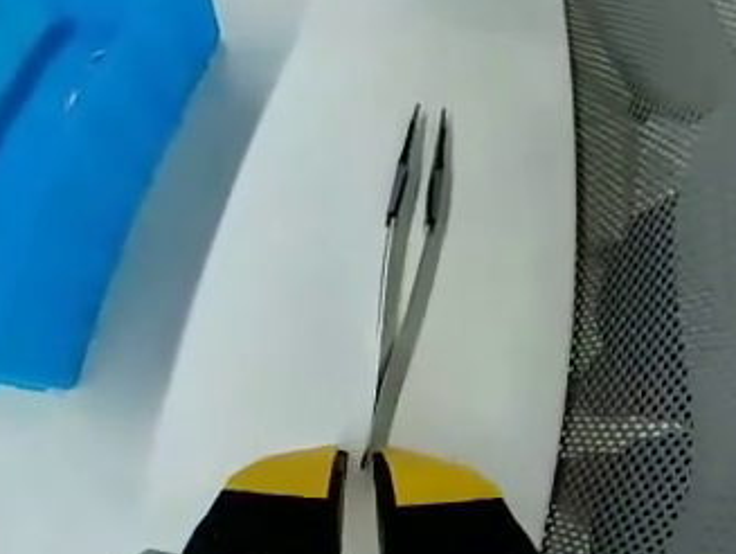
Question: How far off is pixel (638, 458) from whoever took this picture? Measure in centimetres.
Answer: Pixel (638, 458) sits about 13.0 cm away.

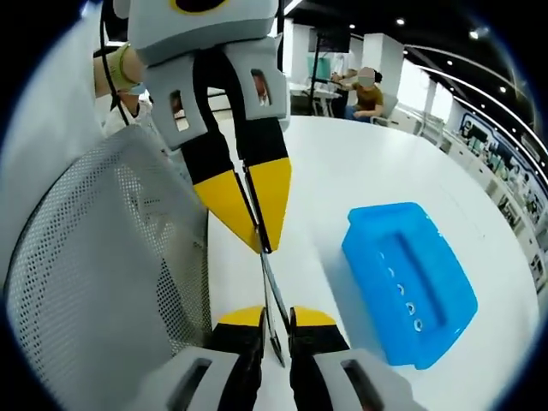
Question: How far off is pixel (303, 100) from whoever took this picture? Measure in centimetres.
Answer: Pixel (303, 100) sits about 209.4 cm away.

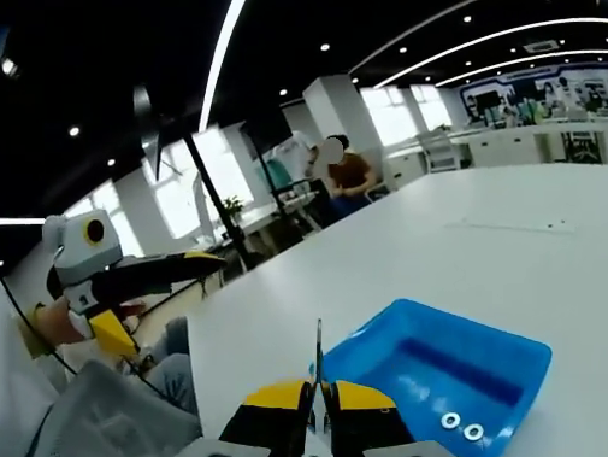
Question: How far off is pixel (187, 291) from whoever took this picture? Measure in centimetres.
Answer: Pixel (187, 291) sits about 386.5 cm away.

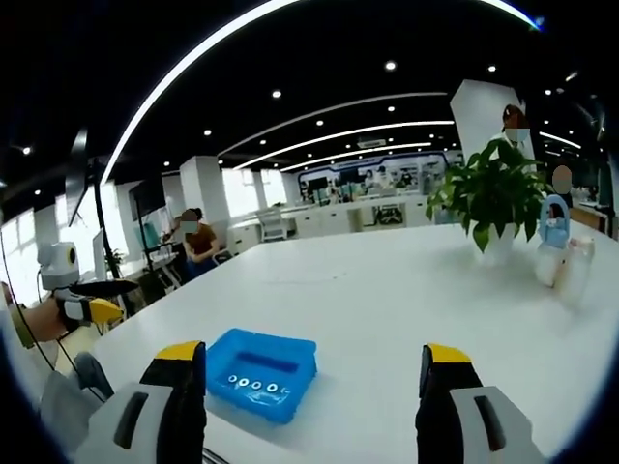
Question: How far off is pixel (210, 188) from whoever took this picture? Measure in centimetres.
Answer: Pixel (210, 188) sits about 372.3 cm away.

